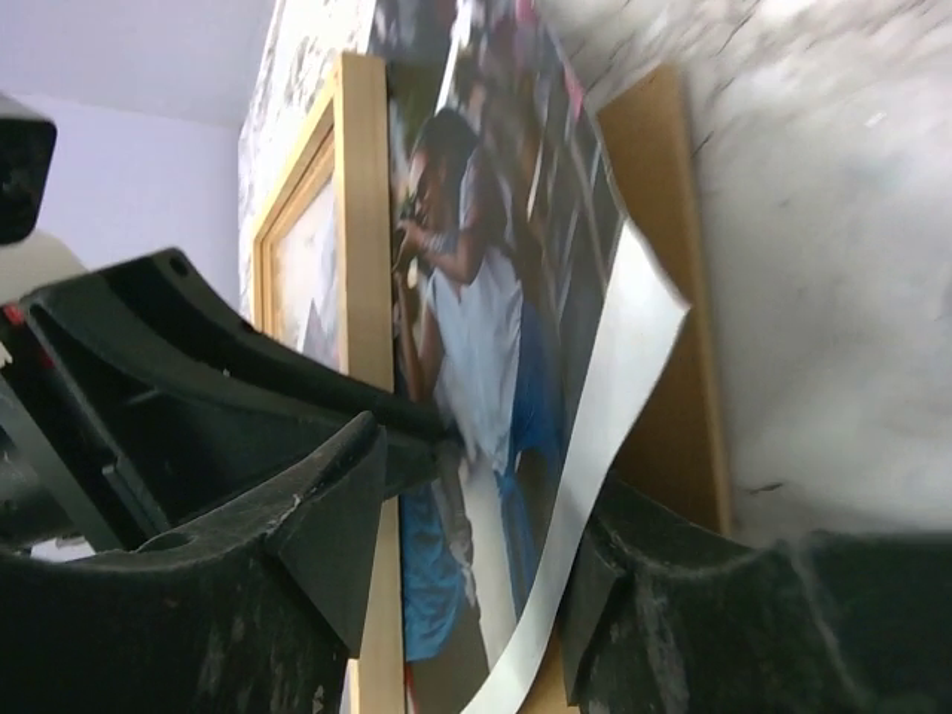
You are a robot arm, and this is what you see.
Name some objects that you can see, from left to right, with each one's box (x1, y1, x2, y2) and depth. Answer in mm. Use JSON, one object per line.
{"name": "wooden picture frame", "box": [251, 54, 405, 714], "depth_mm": 249}
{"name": "brown cardboard panel", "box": [599, 65, 730, 534], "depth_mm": 119}

